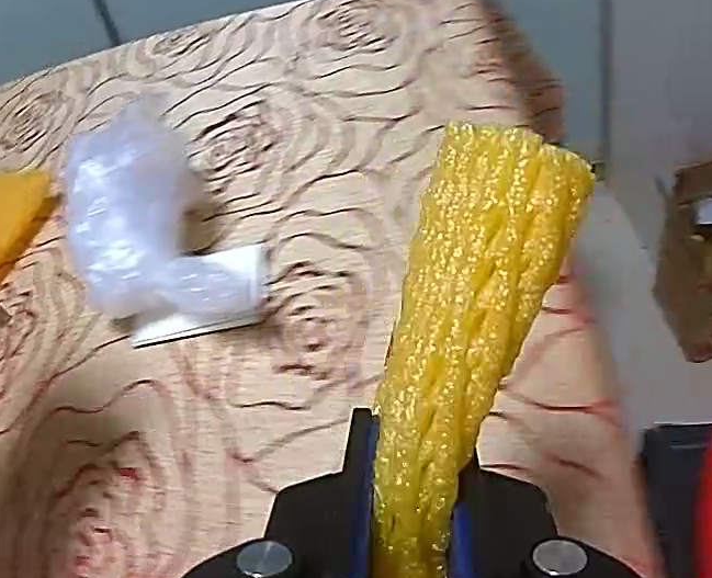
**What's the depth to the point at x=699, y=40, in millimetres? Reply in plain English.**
From where the picture was taken, the point at x=699, y=40 is about 723 mm away.

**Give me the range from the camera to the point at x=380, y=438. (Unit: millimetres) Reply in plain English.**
Looking through the camera, the point at x=380, y=438 is about 102 mm away.

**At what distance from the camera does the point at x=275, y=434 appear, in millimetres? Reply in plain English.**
Relative to the camera, the point at x=275, y=434 sits at a depth of 247 mm.

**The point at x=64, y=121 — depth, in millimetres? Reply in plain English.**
The point at x=64, y=121 appears at a camera distance of 455 mm.

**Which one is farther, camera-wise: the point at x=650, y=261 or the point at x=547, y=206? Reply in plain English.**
As for the point at x=650, y=261 and the point at x=547, y=206, the farther away is the point at x=650, y=261.

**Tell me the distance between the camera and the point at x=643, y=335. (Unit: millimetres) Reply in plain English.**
The estimated depth of the point at x=643, y=335 from the camera is 1000 mm.

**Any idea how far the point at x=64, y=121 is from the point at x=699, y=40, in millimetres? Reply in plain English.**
The point at x=64, y=121 and the point at x=699, y=40 are 721 mm apart.

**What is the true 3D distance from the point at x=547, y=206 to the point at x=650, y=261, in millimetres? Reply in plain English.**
The vector from the point at x=547, y=206 to the point at x=650, y=261 has a length of 1104 mm.

